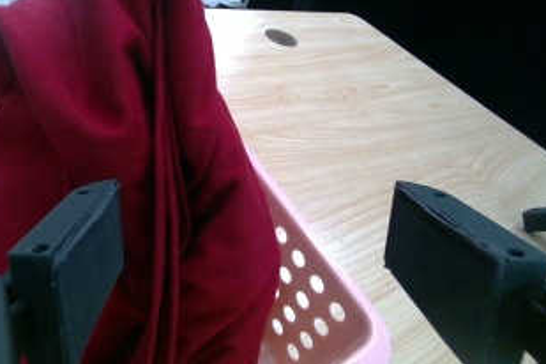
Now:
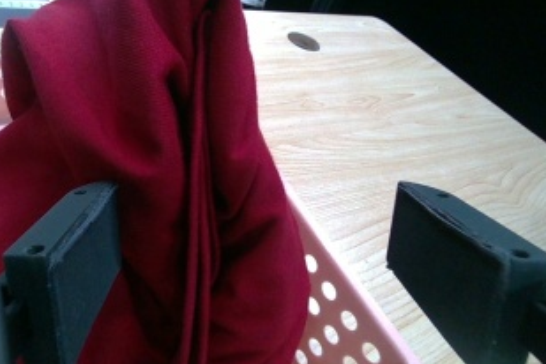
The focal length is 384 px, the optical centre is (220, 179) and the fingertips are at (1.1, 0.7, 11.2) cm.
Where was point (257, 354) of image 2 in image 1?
[227, 313]
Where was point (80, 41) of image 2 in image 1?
[53, 25]
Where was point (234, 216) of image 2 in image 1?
[200, 182]
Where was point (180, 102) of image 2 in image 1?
[144, 73]
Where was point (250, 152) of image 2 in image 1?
[210, 119]
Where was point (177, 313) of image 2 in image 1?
[148, 272]
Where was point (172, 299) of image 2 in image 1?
[143, 257]
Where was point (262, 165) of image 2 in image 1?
[222, 131]
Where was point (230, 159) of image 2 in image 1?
[192, 126]
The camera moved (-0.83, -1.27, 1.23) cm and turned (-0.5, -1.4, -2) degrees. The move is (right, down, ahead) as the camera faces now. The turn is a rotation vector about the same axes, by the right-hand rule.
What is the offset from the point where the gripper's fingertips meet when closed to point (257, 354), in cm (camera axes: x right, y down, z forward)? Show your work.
In image 1: (227, 313)
Lens distortion: small
Corrected for the turn = (227, 313) rotated by (0.5, 1.4, 2) degrees = (232, 310)
Disparity in y = 310 - 354 = -44 px
Pixels from centre = 310 - 179 = 131 px
Depth = (focal length · move down - pixels from centre · move ahead) / disparity = (384 · (-1.27) - 131 · 1.23) / (-44) = (-487.68 - 161.13) / (-44) = -648.81 / (-44) = 14.7 cm
Right of the camera = (x - centre x) · depth / focal length = (257 - 220) · 14.7 / 384 = 1.4 cm
Down from the camera = (y - centre y) · depth / focal length = (354 - 179) · 14.7 / 384 = 6.7 cm
Offset = (right, down, depth) - fingertips = (1.4, 6.7, 14.7) - (1.1, 0.7, 11.2) = (0.3, 6.0, 3.5) cm
If I closed now, would that point be between the fingertips? no
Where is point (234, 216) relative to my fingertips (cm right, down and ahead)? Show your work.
In image 1: (200, 182)
Lens distortion: small
Corrected for the turn = (200, 182) rotated by (0.5, 1.4, 2) degrees = (209, 178)
Disparity in y = 178 - 216 = -38 px
Pixels from centre = 178 - 179 = -1 px
Depth = (focal length · move down - pixels from centre · move ahead) / disparity = (384 · (-1.27) - (-1) · 1.23) / (-38) = (-487.68 - (-1.23)) / (-38) = -486.45 / (-38) = 12.8 cm
Right of the camera = (x - centre x) · depth / focal length = (234 - 220) · 12.8 / 384 = 0.5 cm
Down from the camera = (y - centre y) · depth / focal length = (216 - 179) · 12.8 / 384 = 1.2 cm
Offset = (right, down, depth) - fingertips = (0.5, 1.2, 12.8) - (1.1, 0.7, 11.2) = (-0.6, 0.5, 1.6) cm
If I closed now, would that point be between the fingertips? maybe
